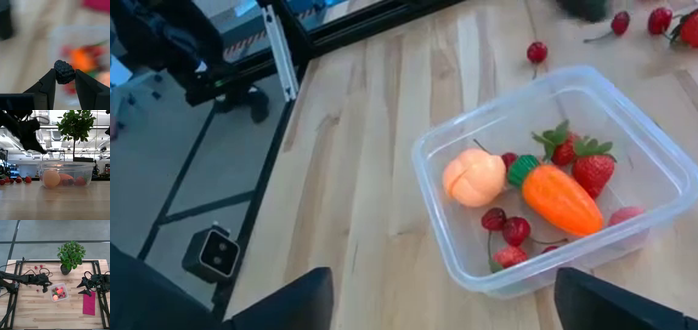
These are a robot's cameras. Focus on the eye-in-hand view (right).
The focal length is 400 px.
The width of the round peach fruit at pixel <473, 179> is 54 millimetres.
The carrot at pixel <560, 199> appears at a camera distance of 300 millimetres.
distance from the carrot at pixel <560, 199> to the round peach fruit at pixel <473, 179> is roughly 74 millimetres
From where the picture was taken, the round peach fruit at pixel <473, 179> is about 336 millimetres away.
